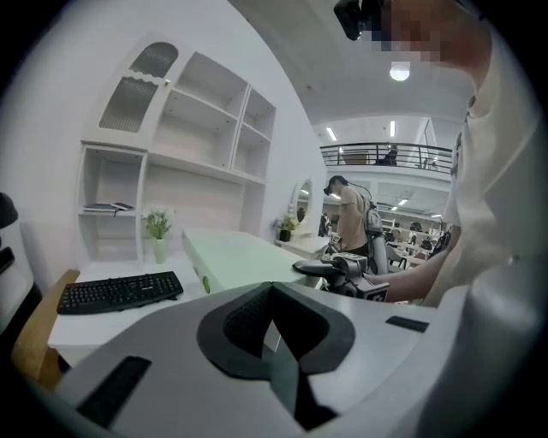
is the spot at (223,132) closer than 10 inches to the camera
Yes or no?
no

For this photo, is the spot at (257,236) or the spot at (341,127) closer to the camera?
the spot at (257,236)

Say the depth of the spot at (210,111). Report lengths in inches.
21.1 inches

how far between the spot at (257,236) and the spot at (202,147)
Report lengths in inches.
28.2 inches

